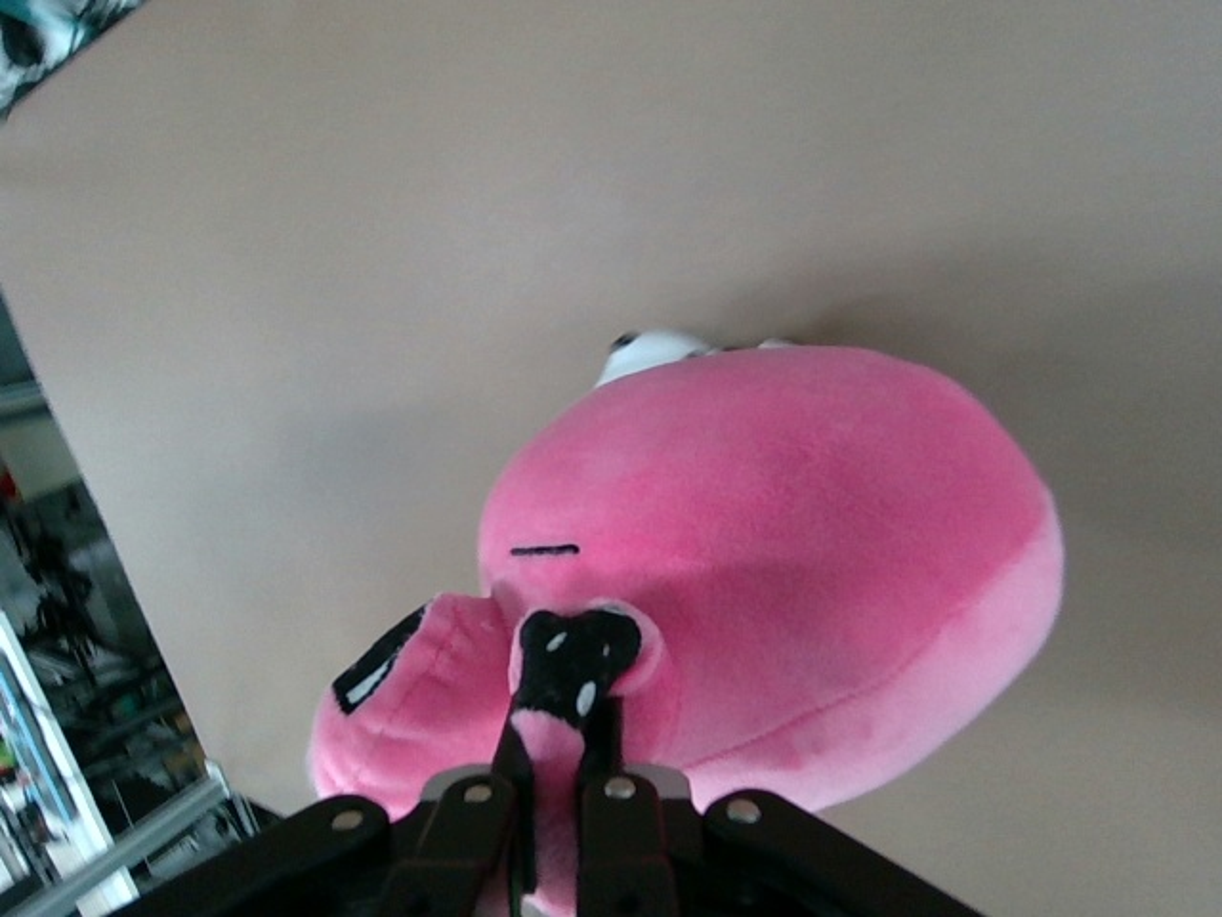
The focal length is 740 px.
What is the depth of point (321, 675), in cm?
107.9
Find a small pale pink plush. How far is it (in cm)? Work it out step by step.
Location: (821, 535)
Opposite edges: (311, 762), (1031, 466)
Span in pixels = √((1031 - 311)² + (762 - 466)²) = 778 px
Physical span ≈ 19.6 cm
Distance from the camera = focal length · physical span / span in pixels = 740 · 19.6 / 778 = 18.6 cm
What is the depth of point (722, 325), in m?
0.55
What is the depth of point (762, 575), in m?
0.17
